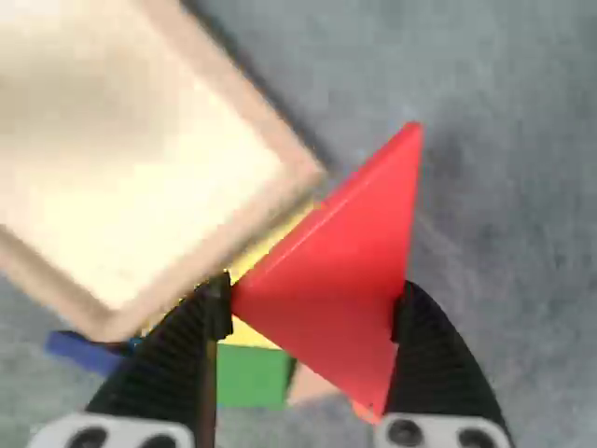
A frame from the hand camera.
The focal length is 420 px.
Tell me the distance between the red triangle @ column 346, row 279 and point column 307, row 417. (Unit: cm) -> That's roughly 12.8 centimeters.
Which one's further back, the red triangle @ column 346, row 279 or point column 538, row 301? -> I think point column 538, row 301.
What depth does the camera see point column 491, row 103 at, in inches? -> Maybe 6.2 inches.
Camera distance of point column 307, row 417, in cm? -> Its depth is about 21.6 centimeters.
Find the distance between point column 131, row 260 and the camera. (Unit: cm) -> Approximately 17.6 centimeters.
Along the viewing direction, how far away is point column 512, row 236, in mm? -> About 179 millimeters.
